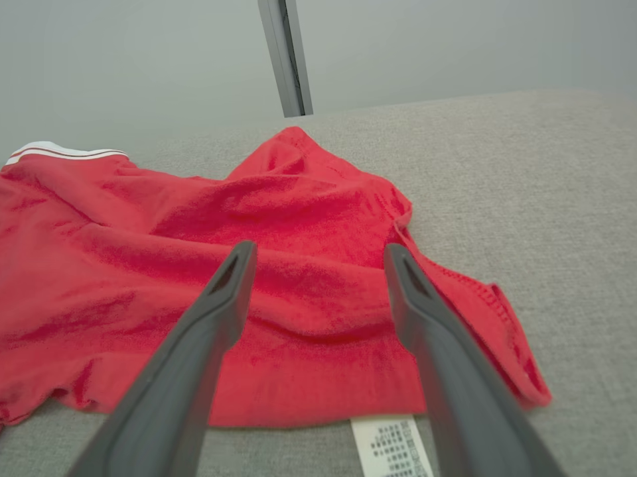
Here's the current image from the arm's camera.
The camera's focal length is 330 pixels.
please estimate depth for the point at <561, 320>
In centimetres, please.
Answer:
It's roughly 14.9 centimetres from the lens.
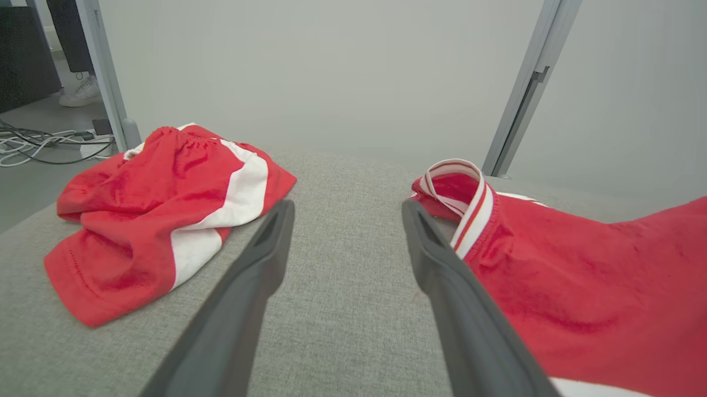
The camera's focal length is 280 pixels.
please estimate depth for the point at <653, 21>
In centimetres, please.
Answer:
It's roughly 48.6 centimetres from the lens.
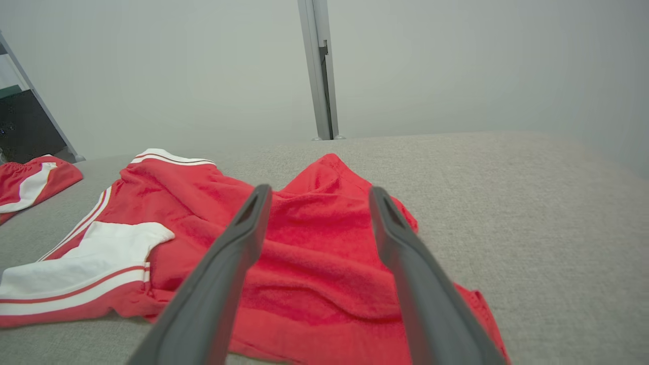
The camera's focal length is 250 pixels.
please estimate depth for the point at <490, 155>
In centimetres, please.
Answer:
It's roughly 32.8 centimetres from the lens.
